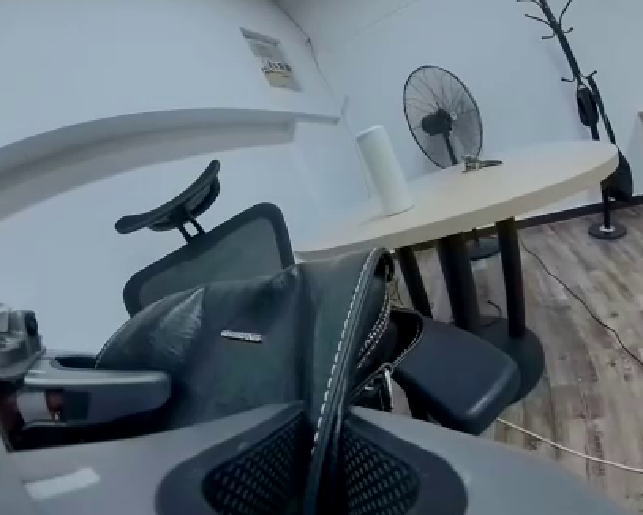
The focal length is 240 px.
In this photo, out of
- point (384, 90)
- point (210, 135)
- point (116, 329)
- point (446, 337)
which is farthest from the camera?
point (384, 90)

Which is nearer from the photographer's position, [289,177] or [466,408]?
[466,408]

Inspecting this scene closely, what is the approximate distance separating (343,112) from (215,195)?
177.7cm

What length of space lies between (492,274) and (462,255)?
1.163 metres

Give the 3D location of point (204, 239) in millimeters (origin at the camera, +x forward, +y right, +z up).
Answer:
(664, -341, 59)

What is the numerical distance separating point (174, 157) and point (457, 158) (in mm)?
1767

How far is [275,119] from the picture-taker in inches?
58.01

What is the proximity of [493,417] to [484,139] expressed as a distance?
2057mm

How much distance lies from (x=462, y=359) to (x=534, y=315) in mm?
1175

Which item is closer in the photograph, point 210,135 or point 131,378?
point 131,378

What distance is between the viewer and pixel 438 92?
56.61 inches

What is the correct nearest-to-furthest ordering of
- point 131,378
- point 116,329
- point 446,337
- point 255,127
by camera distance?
point 131,378
point 446,337
point 116,329
point 255,127

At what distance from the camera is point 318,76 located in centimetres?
191.9

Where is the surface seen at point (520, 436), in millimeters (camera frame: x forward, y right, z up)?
(484, 627, -528)

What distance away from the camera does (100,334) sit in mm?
596

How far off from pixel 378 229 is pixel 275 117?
140.0 centimetres

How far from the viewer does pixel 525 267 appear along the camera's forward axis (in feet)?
4.152

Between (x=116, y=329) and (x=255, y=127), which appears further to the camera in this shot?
(x=255, y=127)

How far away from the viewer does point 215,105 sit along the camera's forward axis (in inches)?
40.19

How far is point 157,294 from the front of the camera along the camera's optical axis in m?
0.593

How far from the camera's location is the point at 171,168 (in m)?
0.937

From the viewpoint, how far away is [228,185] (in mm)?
1155

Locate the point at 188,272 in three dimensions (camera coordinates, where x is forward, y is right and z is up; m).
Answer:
(0.620, -0.372, -0.035)
